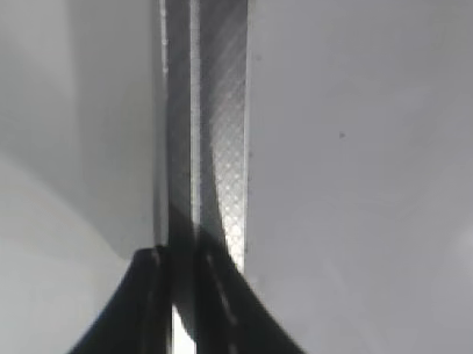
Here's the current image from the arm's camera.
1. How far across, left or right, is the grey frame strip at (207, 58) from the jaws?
right by 4 mm
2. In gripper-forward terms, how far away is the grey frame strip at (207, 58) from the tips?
about 15 mm
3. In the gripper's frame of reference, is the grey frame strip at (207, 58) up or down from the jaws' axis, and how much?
up by 50 mm
